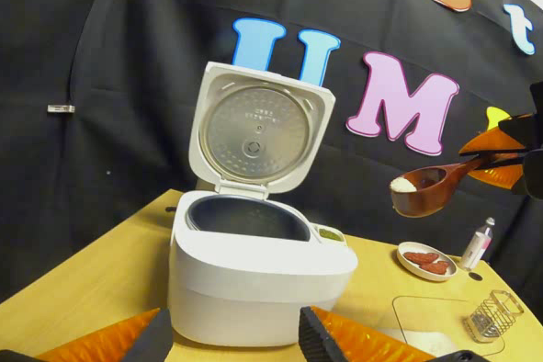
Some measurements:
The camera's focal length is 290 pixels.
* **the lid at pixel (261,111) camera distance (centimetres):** 50
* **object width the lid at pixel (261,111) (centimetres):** 24
